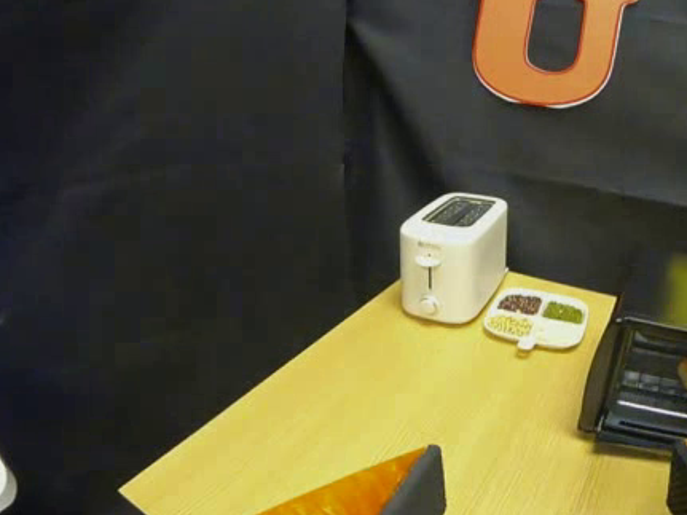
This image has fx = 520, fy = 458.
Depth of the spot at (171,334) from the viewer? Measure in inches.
35.7 in
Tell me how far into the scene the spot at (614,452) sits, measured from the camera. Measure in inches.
18.1 in
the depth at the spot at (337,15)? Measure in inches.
34.3 in
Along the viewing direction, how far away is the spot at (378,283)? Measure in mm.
1169 mm
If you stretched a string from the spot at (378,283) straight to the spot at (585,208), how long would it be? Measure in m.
0.517 m
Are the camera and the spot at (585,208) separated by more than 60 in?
No
